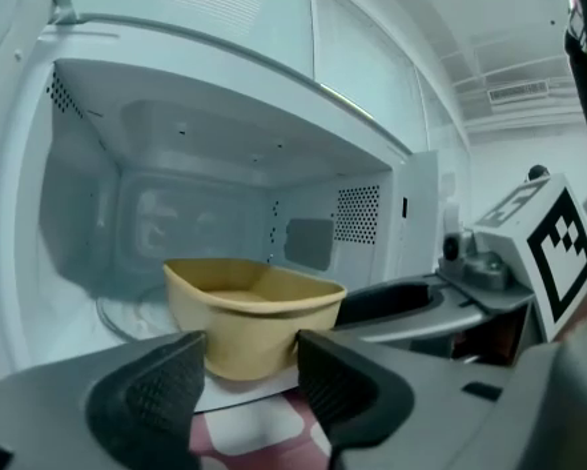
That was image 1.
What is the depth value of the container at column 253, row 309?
About 86 mm
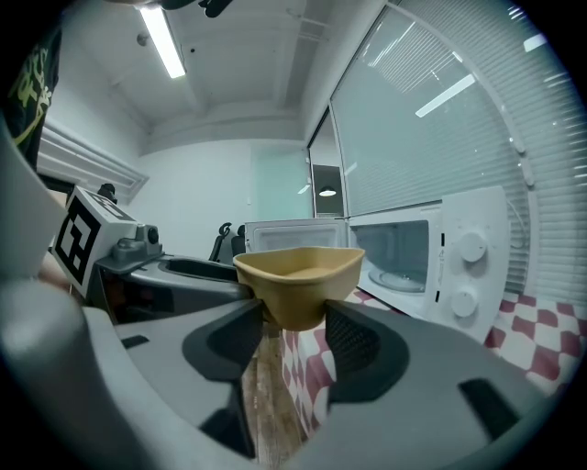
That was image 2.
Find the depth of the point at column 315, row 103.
About 1452 mm
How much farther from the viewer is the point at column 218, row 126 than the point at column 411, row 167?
About 1351 mm
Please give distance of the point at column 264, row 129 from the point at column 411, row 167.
About 2285 mm
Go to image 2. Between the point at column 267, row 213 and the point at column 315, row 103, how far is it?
About 1659 mm
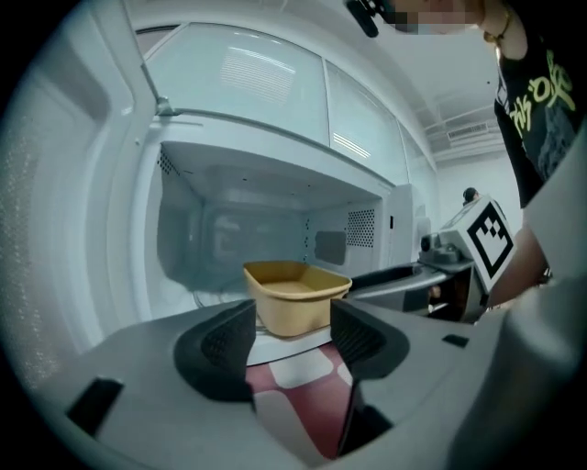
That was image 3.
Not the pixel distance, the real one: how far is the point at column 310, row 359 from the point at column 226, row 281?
About 224 mm
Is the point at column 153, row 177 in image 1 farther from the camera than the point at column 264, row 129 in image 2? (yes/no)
No
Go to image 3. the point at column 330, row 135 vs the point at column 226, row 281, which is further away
The point at column 330, row 135
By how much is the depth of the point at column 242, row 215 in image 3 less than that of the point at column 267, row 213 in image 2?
1552 mm
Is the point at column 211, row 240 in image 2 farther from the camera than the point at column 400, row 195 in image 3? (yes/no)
Yes
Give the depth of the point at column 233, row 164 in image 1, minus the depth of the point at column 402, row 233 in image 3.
79 mm
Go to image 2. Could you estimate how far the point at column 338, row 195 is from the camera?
About 2089 mm
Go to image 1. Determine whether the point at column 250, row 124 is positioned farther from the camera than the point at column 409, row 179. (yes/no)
No
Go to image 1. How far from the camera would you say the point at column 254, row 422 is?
About 117 mm
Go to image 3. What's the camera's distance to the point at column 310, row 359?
About 138 mm
